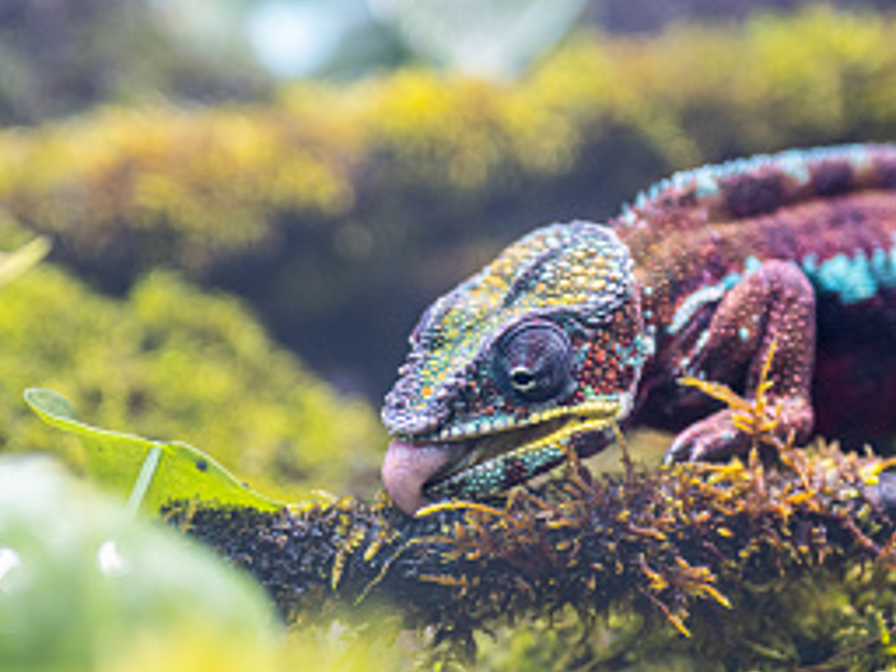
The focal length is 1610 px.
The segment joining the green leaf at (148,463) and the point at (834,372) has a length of 6.3 in.
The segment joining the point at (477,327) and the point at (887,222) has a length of 4.6 in.
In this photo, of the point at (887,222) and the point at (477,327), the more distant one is the point at (887,222).
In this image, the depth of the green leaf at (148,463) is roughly 11.8 in.
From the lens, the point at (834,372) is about 14.5 in away.
